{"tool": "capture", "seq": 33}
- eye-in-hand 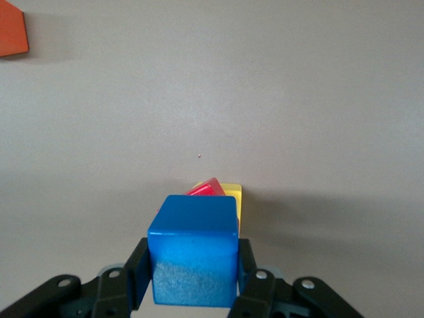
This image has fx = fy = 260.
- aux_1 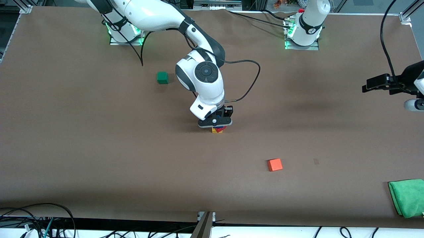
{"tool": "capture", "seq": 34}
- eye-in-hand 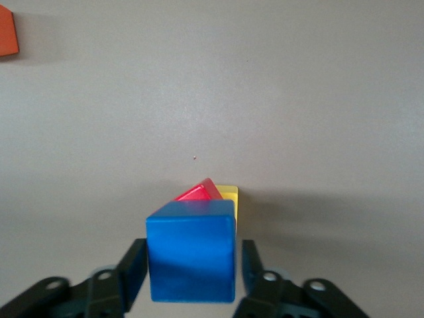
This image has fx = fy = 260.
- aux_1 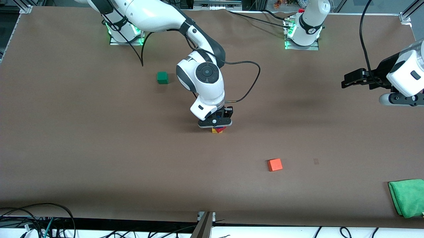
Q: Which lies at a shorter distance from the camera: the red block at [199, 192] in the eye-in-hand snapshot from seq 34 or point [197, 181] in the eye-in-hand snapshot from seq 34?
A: red block at [199, 192] in the eye-in-hand snapshot from seq 34
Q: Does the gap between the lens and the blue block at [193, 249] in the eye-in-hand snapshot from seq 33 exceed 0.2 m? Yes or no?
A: No.
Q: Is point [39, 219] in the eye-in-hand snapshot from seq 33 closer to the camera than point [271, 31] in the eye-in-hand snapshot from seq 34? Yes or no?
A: No.
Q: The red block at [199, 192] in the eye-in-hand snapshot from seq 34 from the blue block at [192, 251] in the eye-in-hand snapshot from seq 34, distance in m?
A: 0.060
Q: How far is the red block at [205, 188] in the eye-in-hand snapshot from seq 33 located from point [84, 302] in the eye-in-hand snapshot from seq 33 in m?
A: 0.114
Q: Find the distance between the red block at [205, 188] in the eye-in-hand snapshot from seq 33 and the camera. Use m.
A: 0.202
